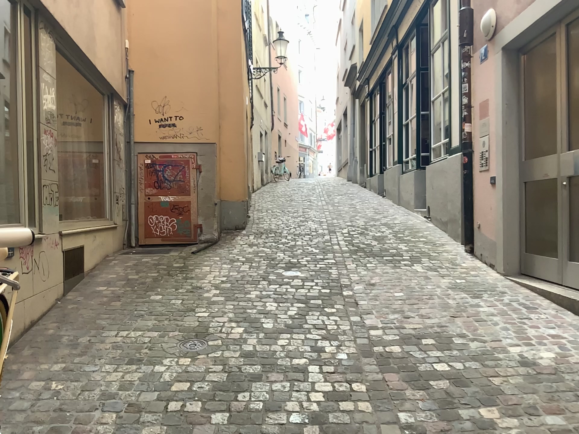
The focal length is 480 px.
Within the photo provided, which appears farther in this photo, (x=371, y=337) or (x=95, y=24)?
(x=95, y=24)

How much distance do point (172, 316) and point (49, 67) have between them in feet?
6.91

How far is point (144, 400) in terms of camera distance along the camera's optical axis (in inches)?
91.8

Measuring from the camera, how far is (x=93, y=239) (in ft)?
15.8

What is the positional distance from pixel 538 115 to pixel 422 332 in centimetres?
249

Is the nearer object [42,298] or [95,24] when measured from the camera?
[42,298]

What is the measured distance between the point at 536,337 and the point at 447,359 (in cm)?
71

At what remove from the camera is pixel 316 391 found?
7.95ft

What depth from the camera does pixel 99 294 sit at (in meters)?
4.05

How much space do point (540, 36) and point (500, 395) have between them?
3.42 meters

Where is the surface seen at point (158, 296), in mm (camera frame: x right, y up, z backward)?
(-1049, -655, -4012)

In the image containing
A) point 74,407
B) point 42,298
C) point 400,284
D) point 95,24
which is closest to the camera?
point 74,407

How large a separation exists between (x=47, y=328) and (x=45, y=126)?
1468 mm

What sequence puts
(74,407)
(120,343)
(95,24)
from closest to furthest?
(74,407)
(120,343)
(95,24)

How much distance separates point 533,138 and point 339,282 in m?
2.25

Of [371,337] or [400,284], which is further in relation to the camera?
[400,284]

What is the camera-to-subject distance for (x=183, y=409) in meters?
2.25

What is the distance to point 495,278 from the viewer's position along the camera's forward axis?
4699 mm

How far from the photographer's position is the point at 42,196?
139 inches

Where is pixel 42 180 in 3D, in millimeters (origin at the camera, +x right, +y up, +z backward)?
(-1767, 266, -3533)

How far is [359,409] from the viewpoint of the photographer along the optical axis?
2.26 m

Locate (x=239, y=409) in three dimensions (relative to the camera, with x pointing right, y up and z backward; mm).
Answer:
(-209, -892, -2246)

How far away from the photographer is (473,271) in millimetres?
4980
